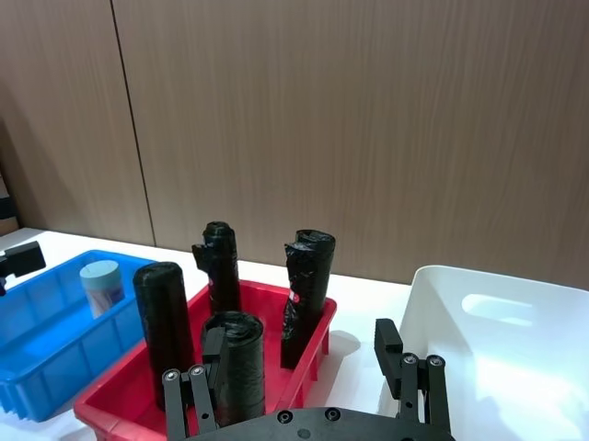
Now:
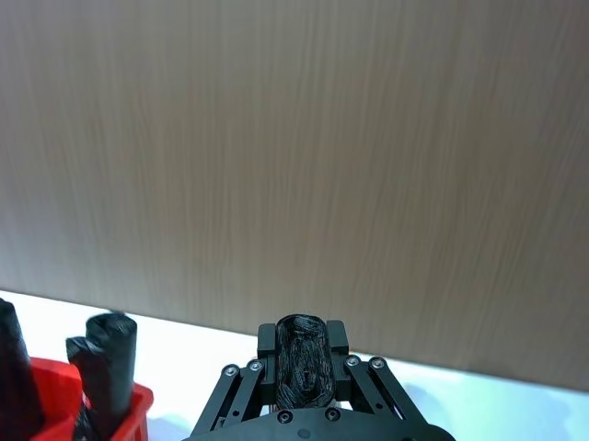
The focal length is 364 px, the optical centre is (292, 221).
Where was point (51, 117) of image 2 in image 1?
[226, 99]
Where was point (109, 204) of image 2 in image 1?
[268, 168]
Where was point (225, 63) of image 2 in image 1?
[376, 37]
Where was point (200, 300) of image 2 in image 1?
[341, 251]
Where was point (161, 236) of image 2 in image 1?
[311, 193]
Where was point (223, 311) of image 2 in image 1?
[362, 260]
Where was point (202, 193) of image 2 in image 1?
[350, 152]
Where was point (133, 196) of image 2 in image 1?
[290, 159]
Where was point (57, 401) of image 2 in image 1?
[252, 314]
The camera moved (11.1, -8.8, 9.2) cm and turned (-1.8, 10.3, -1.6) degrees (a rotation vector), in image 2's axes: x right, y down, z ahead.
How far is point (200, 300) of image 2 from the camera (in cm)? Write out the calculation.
Match in image 1: (341, 251)
Lens distortion: small
Without the rotation = (341, 251) rotated by (1.8, -10.3, 1.6) degrees = (275, 240)
Parallax in x = 275 - 200 = 75 px
Pixels from centre = 275 - 292 = -17 px
Depth = (focal length * move right - pixels from centre * move ahead) / parallax = (364 * 11.1 - (-17) * 9.2) / 75 = (4040.4 - (-156.4)) / 75 = 4196.8 / 75 = 56.0 cm
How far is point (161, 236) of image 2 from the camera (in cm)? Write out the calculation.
Match in image 1: (311, 193)
Lens distortion: small
Without the rotation = (311, 193) rotated by (1.8, -10.3, 1.6) degrees = (246, 181)
Parallax in x = 246 - 161 = 85 px
Pixels from centre = 246 - 292 = -46 px
Depth = (focal length * move right - pixels from centre * move ahead) / parallax = (364 * 11.1 - (-46) * 9.2) / 85 = (4040.4 - (-423.2)) / 85 = 4463.6 / 85 = 52.5 cm
